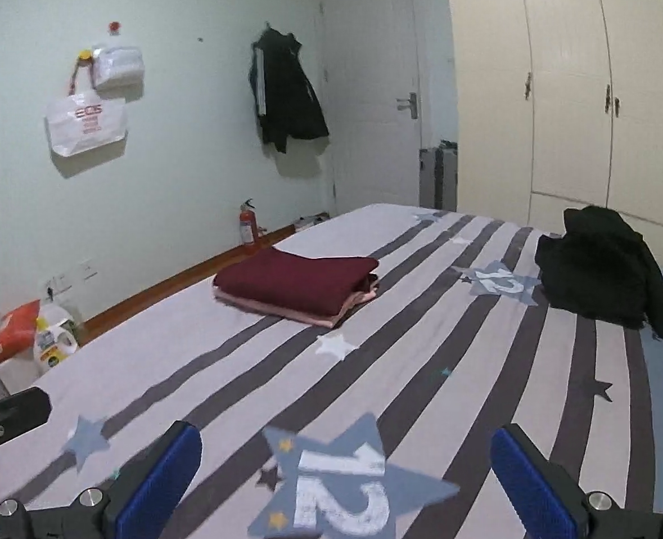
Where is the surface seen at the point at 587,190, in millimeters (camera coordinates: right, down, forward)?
(1162, -416, 1260)

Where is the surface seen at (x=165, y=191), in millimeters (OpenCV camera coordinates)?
(-964, -483, 1843)

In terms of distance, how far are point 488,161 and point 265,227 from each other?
5.197ft

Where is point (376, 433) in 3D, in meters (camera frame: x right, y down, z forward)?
(0.048, 0.175, 0.341)

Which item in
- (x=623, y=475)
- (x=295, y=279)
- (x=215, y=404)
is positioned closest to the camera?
(x=623, y=475)

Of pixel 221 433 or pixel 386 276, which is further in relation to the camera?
pixel 386 276

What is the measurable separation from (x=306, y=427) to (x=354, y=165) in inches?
102.50

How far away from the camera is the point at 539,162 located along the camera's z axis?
54.34 inches

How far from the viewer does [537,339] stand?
0.462m

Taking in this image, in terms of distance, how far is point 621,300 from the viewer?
46.1 cm

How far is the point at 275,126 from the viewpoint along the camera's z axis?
2.228 meters

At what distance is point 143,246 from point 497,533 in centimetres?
205.7

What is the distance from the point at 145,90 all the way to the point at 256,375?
1871 mm

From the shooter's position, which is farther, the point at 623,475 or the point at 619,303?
the point at 619,303

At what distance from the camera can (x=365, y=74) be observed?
7.794 feet

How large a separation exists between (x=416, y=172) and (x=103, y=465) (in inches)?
97.21

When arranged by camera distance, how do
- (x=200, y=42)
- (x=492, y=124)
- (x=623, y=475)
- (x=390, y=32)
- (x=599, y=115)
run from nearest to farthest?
(x=623, y=475), (x=599, y=115), (x=492, y=124), (x=200, y=42), (x=390, y=32)

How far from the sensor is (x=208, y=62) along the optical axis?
5.930 ft

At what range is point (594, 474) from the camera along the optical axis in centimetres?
22.9

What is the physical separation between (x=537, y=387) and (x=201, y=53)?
2308 millimetres

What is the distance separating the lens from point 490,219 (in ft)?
3.520

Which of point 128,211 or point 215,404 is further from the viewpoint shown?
point 128,211

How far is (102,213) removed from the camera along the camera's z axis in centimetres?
156.8
